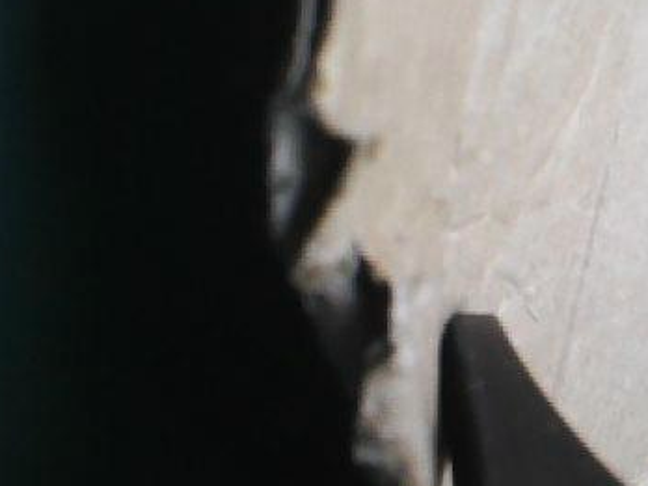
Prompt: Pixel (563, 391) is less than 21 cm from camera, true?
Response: Yes

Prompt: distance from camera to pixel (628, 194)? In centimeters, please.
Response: Its depth is about 15.3 cm.

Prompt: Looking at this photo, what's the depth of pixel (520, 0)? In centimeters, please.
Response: Roughly 11.2 cm from the viewpoint.

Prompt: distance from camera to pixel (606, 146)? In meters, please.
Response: Close to 0.141 m.

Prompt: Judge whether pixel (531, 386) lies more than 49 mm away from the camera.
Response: Yes

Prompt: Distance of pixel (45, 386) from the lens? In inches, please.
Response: Around 3.5 in.

